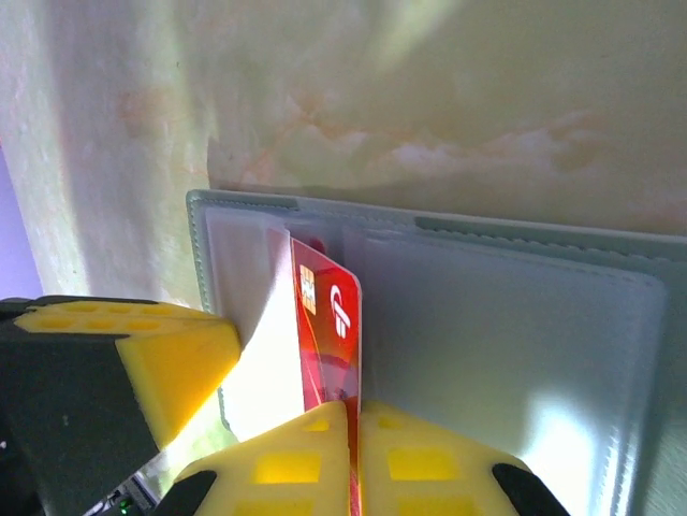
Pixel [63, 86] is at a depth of 24.8 centimetres.
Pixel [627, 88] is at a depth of 6.3 centimetres.
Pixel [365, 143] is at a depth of 10.0 centimetres.
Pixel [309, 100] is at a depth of 11.0 centimetres.
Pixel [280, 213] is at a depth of 12.7 centimetres.
